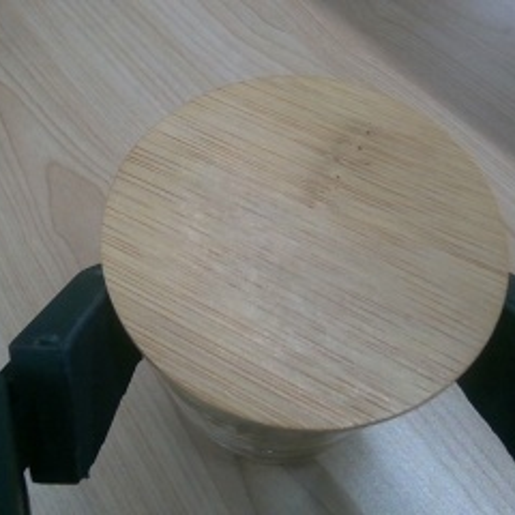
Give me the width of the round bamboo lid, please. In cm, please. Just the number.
6.7

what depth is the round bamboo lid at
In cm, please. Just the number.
7.7

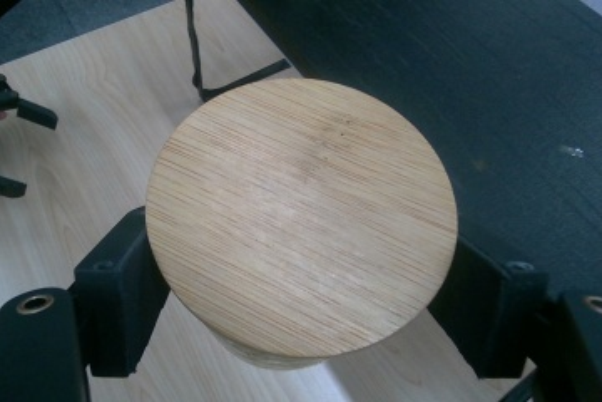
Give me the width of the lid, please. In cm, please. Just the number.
6.5

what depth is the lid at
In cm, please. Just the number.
7.7

